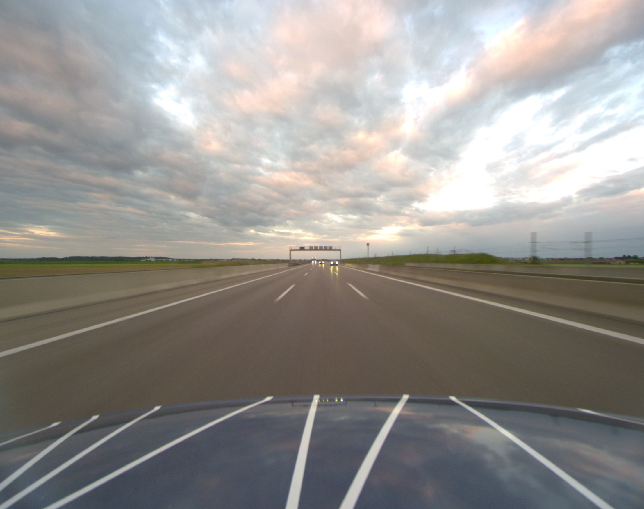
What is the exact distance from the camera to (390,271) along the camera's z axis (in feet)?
84.4

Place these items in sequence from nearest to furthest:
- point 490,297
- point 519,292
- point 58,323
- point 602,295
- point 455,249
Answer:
point 602,295 < point 58,323 < point 519,292 < point 490,297 < point 455,249

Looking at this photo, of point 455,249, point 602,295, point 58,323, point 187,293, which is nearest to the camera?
point 602,295

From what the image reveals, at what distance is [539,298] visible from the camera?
8136mm

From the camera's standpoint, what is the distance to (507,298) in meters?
9.29

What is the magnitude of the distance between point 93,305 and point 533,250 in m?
79.7

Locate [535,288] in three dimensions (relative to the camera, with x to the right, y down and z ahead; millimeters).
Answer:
(6636, 1074, 8356)

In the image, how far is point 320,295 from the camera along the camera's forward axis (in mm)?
11758

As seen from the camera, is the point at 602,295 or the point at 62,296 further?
the point at 62,296

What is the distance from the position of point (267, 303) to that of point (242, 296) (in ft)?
8.97

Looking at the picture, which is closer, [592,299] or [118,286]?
[592,299]

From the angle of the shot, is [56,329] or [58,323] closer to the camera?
[56,329]

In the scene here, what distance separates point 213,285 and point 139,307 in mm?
9160

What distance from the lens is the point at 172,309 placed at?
946 cm

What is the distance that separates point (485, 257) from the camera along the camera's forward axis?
171 feet

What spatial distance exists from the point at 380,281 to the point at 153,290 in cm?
1369

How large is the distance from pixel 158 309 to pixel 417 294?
406 inches

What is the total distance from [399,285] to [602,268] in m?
21.9

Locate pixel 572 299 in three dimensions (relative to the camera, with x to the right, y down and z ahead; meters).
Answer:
(6.61, 1.19, 7.09)

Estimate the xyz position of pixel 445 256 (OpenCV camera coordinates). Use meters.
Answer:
(30.47, 0.47, 66.33)

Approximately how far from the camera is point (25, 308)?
8001 millimetres

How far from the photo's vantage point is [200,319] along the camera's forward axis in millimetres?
7641

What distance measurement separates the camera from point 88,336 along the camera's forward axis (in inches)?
242
